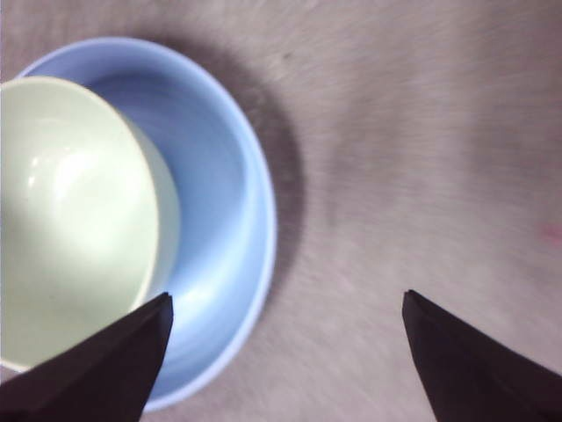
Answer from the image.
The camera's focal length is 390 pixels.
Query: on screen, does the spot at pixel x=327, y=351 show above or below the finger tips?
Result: below
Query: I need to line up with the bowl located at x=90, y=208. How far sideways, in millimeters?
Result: left 121 mm
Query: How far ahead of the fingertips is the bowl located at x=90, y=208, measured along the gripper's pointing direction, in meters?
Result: approximately 0.123 m
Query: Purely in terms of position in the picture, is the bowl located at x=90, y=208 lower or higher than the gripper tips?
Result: higher
